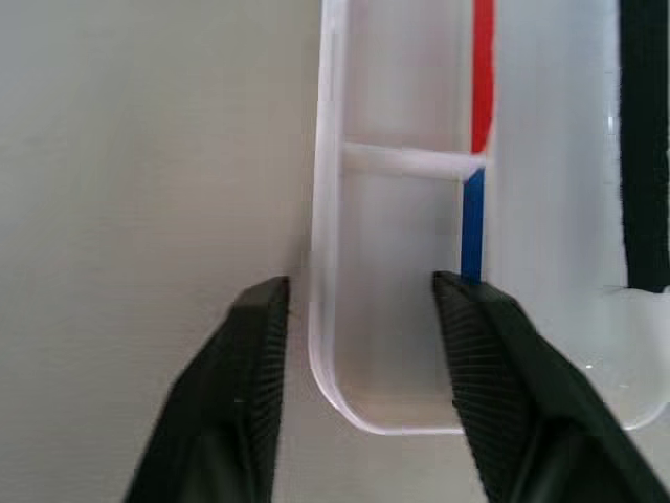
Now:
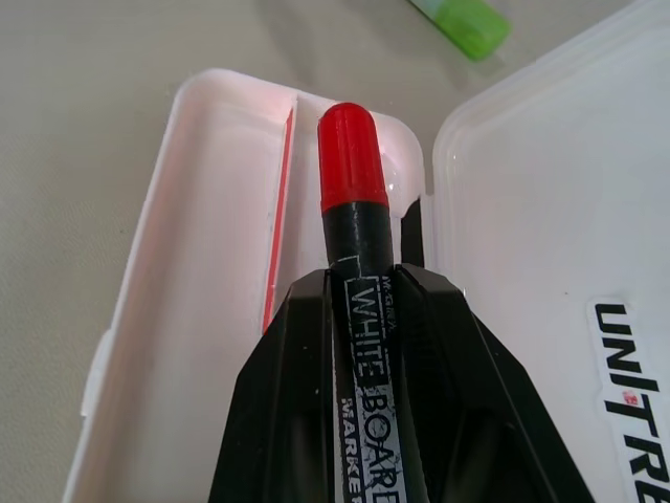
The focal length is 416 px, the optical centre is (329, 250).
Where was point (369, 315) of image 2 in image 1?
moved
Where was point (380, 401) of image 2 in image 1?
out of view
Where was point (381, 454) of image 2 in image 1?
out of view
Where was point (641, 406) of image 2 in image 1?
out of view
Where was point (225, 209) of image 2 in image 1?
out of view
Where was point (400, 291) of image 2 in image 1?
on the gripper
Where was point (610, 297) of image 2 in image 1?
out of view
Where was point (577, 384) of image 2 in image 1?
out of view
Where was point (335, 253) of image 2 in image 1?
moved
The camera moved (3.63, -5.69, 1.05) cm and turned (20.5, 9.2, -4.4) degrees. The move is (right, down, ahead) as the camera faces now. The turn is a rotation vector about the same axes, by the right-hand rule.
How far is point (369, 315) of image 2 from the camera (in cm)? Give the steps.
In image 1: it moved, so can't triangulate
Depth ≈ 8.7 cm
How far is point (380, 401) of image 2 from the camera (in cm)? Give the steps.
In image 1: out of view, so can't triangulate
Depth ≈ 8.2 cm
